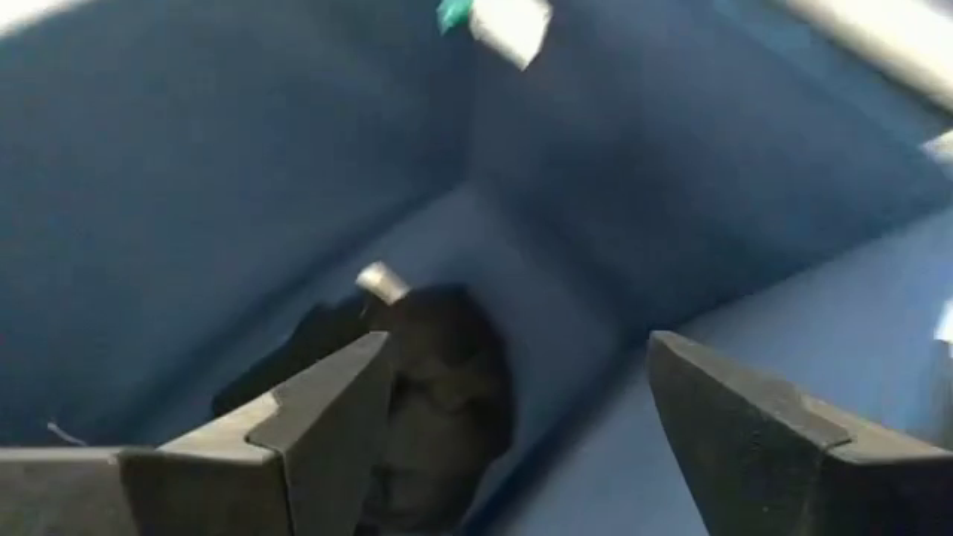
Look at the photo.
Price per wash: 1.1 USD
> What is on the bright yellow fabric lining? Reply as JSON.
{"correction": "the fabric lining is blue, not yellow", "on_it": "a dark, crumpled cloth-like item"}
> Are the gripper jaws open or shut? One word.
Open
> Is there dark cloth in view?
Yes, a dark piece of cloth lies near the bottom.
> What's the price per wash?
1.1 USD per wash
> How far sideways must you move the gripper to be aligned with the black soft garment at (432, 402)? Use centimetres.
Looks like 4.0 centimetres left.
